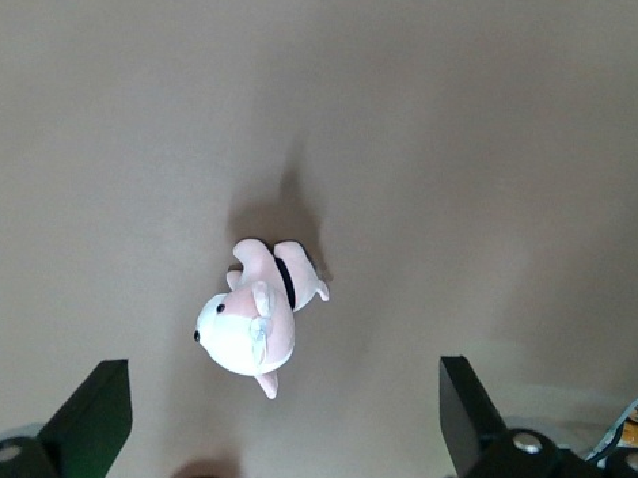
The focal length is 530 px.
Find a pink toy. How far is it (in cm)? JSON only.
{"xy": [245, 327], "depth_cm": 57.8}
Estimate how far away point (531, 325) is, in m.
0.813
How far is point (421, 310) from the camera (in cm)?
78.4
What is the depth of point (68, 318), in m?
0.754
